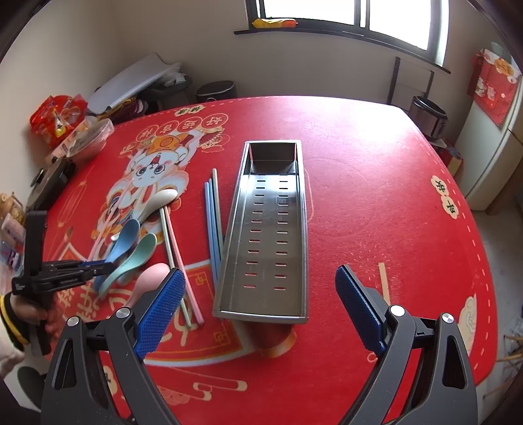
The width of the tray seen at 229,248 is 9.5 cm.
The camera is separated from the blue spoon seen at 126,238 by 27.4 cm.
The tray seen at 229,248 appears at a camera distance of 23.0 cm.
